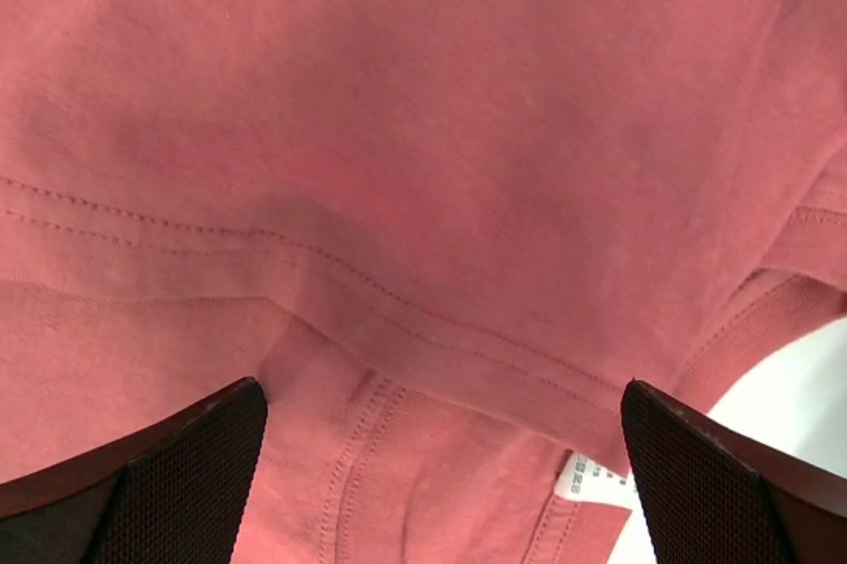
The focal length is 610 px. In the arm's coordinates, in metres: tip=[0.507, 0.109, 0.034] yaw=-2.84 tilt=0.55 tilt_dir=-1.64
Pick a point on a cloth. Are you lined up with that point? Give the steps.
Cloth: pixel (442, 192)
Where the gripper would land: (432, 374)
Error right in the picture ≈ 0.003 m
Error up in the picture ≈ 0.046 m
Picture right, in the arm's axes = (cos(yaw), sin(yaw)) = (cos(-2.84), sin(-2.84)) = (-0.955, -0.297)
Picture up, in the arm's axes = (-sin(yaw), cos(yaw)) = (0.297, -0.955)
Move = error right × picture right + error up × picture up = 0.003 × (-0.955, -0.297) + 0.046 × (0.297, -0.955) = (0.011, -0.045) m
Target = tip + move = (0.507, 0.109) + (0.011, -0.045) = (0.518, 0.064) m
Distance to move = √(0.011² + (-0.045)²) = 0.046 m
Lined up (within 0.02 m)? 0.046 ≥ 0.02, so no
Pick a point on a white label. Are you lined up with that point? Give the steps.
White label: pixel (584, 480)
Where the gripper would land: (432, 374)
Error right in the picture ≈ 0.049 m
Error up in the picture ≈ -0.042 m
Picture right, in the arm's axes = (cos(yaw), sin(yaw)) = (cos(-2.84), sin(-2.84)) = (-0.955, -0.297)
Picture up, in the arm's axes = (-sin(yaw), cos(yaw)) = (0.297, -0.955)
Move = error right × picture right + error up × picture up = 0.049 × (-0.955, -0.297) + (-0.042) × (0.297, -0.955) = (-0.059, 0.026) m
Target = tip + move = (0.507, 0.109) + (-0.059, 0.026) = (0.448, 0.135) m
Distance to move = √((-0.059)² + 0.026²) = 0.064 m
Lined up (within 0.02 m)? 0.064 ≥ 0.02, so no
